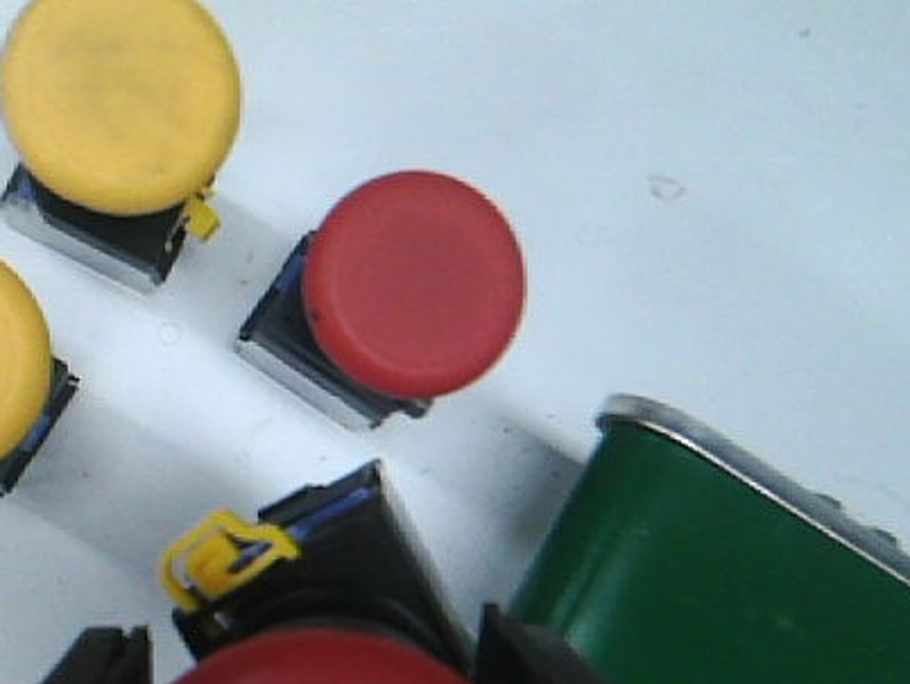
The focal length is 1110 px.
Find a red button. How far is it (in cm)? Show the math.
Position in the image: (415, 261)
Edges: (336, 363), (493, 206)
Size in the image = sqrt((493 - 336)**2 + (363 - 206)**2) = 222 px
Physical size ~ 3.8 cm
Depth = focal length * physical size / size in the image = 1110 * 3.8 / 222 = 19.0 cm
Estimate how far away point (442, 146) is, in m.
0.27
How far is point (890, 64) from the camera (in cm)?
29.0
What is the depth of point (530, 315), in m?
0.27
